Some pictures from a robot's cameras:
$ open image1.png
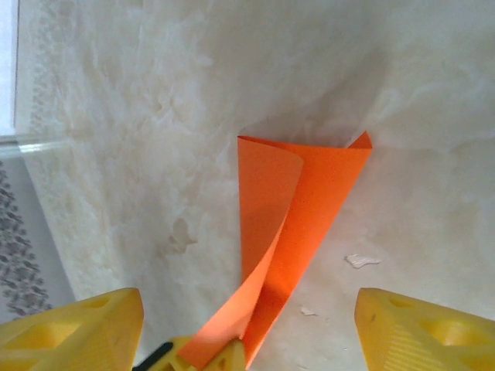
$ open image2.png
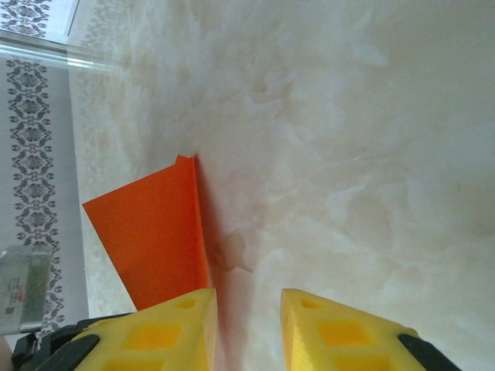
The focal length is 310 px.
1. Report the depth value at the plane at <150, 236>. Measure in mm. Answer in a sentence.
Seen from the camera, the plane at <150, 236> lies at a depth of 224 millimetres.
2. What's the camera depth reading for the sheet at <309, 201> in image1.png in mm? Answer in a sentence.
The sheet at <309, 201> in image1.png sits 152 millimetres from the camera.
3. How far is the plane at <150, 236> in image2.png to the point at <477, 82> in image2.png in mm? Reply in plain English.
Straight-line distance, the plane at <150, 236> in image2.png to the point at <477, 82> in image2.png: 205 millimetres.
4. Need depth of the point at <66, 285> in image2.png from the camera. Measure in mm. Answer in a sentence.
The point at <66, 285> in image2.png lies at roughly 634 millimetres from the camera.
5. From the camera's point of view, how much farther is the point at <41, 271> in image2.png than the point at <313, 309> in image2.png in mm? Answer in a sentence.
Along the optical axis, the point at <41, 271> in image2.png is offset behind the point at <313, 309> in image2.png by 86 millimetres.
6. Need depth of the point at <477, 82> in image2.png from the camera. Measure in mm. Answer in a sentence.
The point at <477, 82> in image2.png has a depth from the camera of 98 millimetres.
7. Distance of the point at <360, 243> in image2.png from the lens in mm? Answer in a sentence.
Looking through the camera, the point at <360, 243> in image2.png is about 133 millimetres away.
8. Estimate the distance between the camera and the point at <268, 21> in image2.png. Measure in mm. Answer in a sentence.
Relative to the camera, the point at <268, 21> in image2.png sits at a depth of 170 millimetres.
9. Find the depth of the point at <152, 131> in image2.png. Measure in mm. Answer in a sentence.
The camera is separated from the point at <152, 131> in image2.png by 305 millimetres.
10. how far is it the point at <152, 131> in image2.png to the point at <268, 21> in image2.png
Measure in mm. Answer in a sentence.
The actual distance between the point at <152, 131> in image2.png and the point at <268, 21> in image2.png is close to 176 millimetres.
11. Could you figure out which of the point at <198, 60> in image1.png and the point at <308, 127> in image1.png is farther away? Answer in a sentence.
Of the point at <198, 60> in image1.png and the point at <308, 127> in image1.png, the camera is farther from the point at <198, 60> in image1.png.
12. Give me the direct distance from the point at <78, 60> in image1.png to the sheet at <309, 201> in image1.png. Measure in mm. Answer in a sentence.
The sheet at <309, 201> in image1.png lies at a distance from the point at <78, 60> in image1.png of about 324 millimetres.
